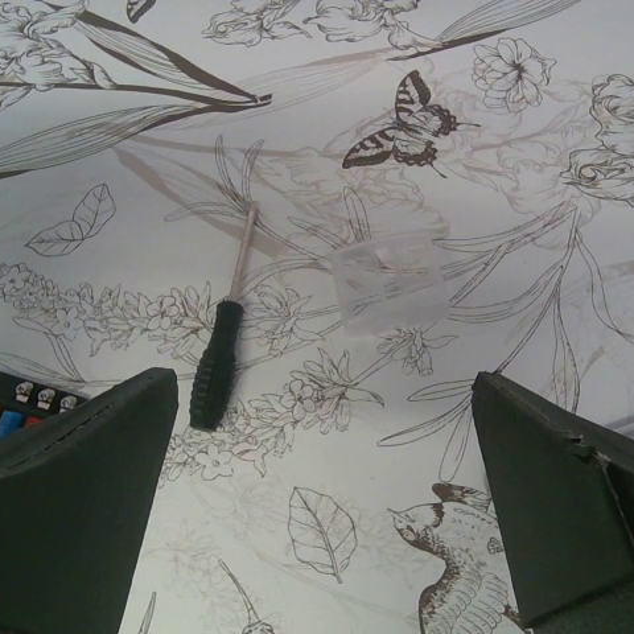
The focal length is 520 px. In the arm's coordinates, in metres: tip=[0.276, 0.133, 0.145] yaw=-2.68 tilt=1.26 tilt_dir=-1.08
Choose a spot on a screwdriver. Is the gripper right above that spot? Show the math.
Screwdriver: at (214, 373)
Where the gripper would land: (351, 450)
Gap right in the picture ≈ -0.073 m
Gap up in the picture ≈ 0.041 m
Picture right, in the arm's axes = (cos(yaw), sin(yaw)) = (cos(-2.68), sin(-2.68)) = (-0.895, -0.445)
Picture up, in the arm's axes = (-sin(yaw), cos(yaw)) = (0.445, -0.895)
Move = gap right × picture right + gap up × picture up = -0.073 × (-0.895, -0.445) + 0.041 × (0.445, -0.895) = (0.084, -0.004) m
New position = tip + move = (0.276, 0.133) + (0.084, -0.004) = (0.360, 0.129) m
Length of the move = √(0.084² + (-0.004)²) = 0.084 m
Lined up (within 0.02 m)? 0.084 ≥ 0.02, so no
